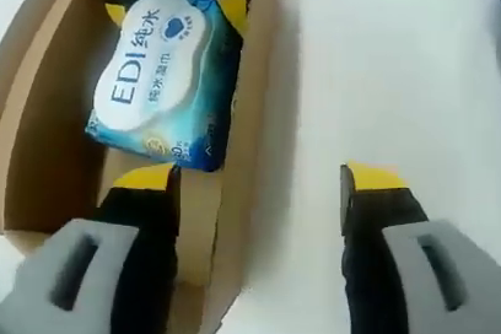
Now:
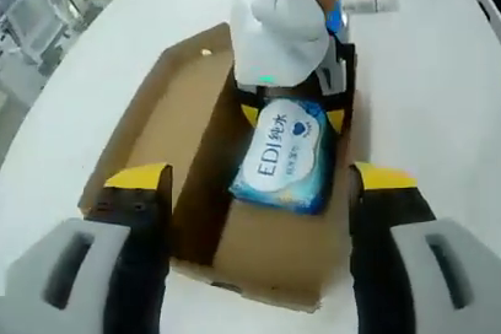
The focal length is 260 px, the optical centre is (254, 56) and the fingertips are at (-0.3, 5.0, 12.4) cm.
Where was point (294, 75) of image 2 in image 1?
out of view
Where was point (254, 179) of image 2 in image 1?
[108, 111]
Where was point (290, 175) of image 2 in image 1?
[155, 102]
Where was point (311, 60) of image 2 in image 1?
out of view
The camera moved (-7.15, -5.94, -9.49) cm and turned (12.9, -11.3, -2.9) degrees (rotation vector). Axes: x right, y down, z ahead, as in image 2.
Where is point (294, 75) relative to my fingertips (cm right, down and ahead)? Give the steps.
Same point in image 1: out of view, so can't triangulate
Depth ≈ 19.1 cm
Right of the camera = (x − centre x) × depth / focal length = (294 − 254) × 19.1 / 260 = 2.9 cm
Down from the camera = (y − centre y) × depth / focal length = (75 − 56) × 19.1 / 260 = 1.4 cm
Offset = (right, down, depth) − fingertips = (2.9, 1.4, 19.1) − (-0.3, 5.0, 12.4) = (3.2, -3.6, 6.7) cm
Would closing now pinch that exact spot? no
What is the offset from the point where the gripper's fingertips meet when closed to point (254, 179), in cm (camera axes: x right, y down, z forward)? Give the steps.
Same point in image 1: (108, 111)
Lens distortion: too large to triangulate
Depth ≈ 24.7 cm
Right of the camera ≈ 0.0 cm
Down from the camera ≈ 12.7 cm
Offset = (right, down, depth) − fingertips = (0.0, 12.7, 24.7) − (-0.3, 5.0, 12.4) = (0.3, 7.7, 12.3) cm
Would closing now pinch that exact spot? no
